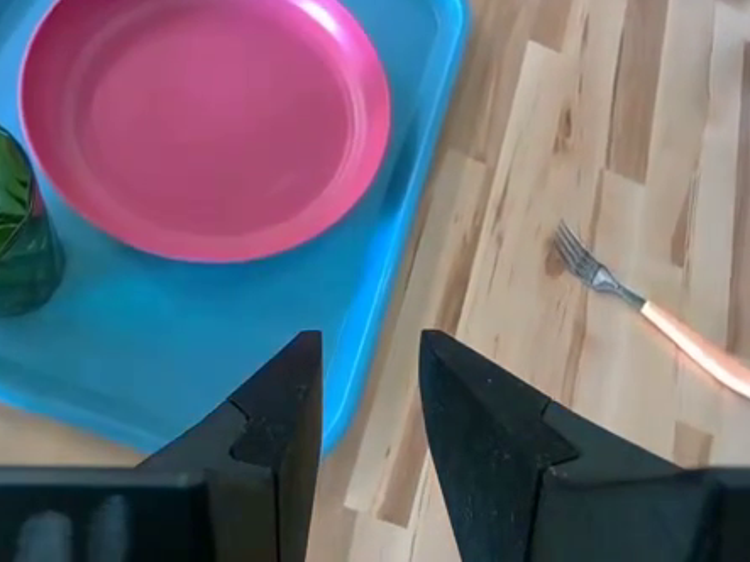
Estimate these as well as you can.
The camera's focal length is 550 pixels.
In the wrist cam, what up/down offset separates the end effector's pointing axis from the fork at 716,361 in cm?
down 16.5

Is the round pink-red plate at 209,102 right of the gripper or left of it?
left

From the camera, how far is the fork at 716,361 in cm? Just the number.
42.9

What's the camera depth reading for the round pink-red plate at 209,102 in cm? Just the number.
40.6

Vertically, in the gripper's view, how far is the round pink-red plate at 209,102 from the jaws' center line in cm?
up 2.8

Sideways distance, fingertips to the fork at 716,361 in cm?
right 29.7

